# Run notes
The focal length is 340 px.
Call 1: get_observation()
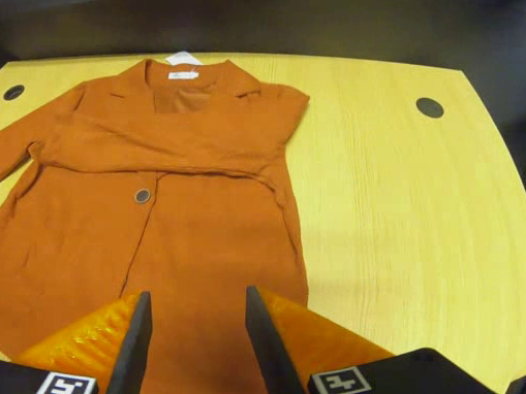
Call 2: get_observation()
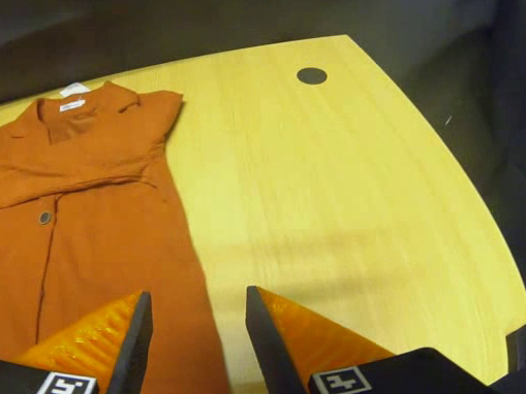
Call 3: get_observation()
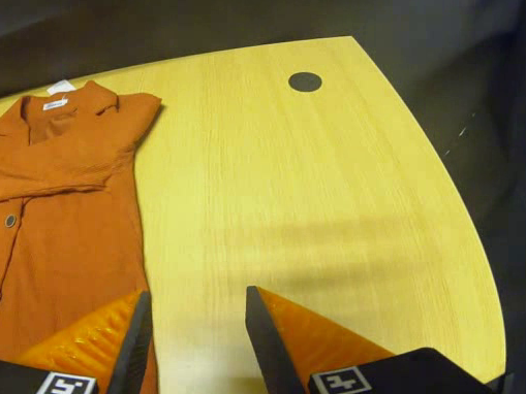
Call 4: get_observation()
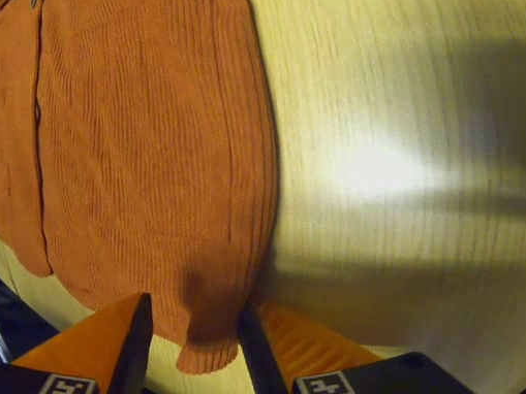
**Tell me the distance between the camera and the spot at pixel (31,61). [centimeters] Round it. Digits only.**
21

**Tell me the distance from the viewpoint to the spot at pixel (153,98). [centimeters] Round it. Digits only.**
15

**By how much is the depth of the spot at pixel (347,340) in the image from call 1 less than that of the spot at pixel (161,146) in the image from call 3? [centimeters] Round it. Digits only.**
34

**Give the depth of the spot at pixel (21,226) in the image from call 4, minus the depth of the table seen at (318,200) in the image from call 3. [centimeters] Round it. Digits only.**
-12

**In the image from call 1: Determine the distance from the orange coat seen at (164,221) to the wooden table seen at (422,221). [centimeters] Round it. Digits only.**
34

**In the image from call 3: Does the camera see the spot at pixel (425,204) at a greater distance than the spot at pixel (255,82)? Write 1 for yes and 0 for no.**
0

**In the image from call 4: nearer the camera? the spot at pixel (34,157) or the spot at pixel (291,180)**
spot at pixel (291,180)

